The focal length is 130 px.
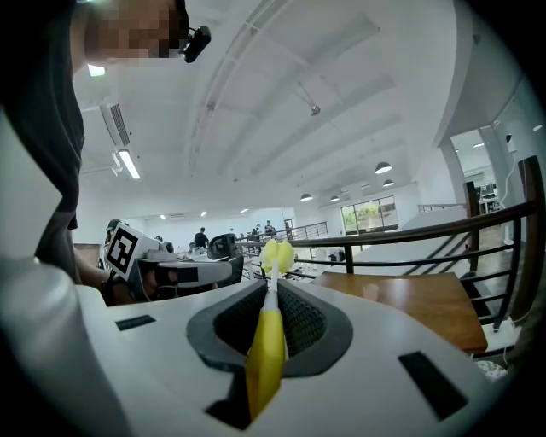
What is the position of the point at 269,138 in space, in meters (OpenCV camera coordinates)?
(-0.050, -2.275, 3.416)

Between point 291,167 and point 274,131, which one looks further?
point 291,167

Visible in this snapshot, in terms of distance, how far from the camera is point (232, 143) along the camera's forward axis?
3.315 meters

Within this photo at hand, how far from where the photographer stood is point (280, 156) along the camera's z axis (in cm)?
432.3

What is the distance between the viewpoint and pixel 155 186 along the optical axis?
357.7cm

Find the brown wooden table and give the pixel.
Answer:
[409, 302]

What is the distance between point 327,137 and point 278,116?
181.8 cm

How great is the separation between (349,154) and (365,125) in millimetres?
1450

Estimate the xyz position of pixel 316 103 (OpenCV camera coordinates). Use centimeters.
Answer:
(108.3, -265.8, 234.9)

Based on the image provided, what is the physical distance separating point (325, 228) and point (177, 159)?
7623 mm

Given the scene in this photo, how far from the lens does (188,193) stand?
4241 mm

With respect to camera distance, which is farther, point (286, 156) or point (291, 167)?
point (291, 167)

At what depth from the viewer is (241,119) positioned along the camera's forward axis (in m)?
2.575

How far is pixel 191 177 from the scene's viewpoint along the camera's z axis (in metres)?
4.190

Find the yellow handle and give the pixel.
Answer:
(265, 349)

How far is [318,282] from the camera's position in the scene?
898 millimetres

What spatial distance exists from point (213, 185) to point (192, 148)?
2.042 meters

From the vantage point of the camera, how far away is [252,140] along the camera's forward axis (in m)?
3.357

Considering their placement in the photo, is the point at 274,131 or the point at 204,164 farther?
the point at 204,164
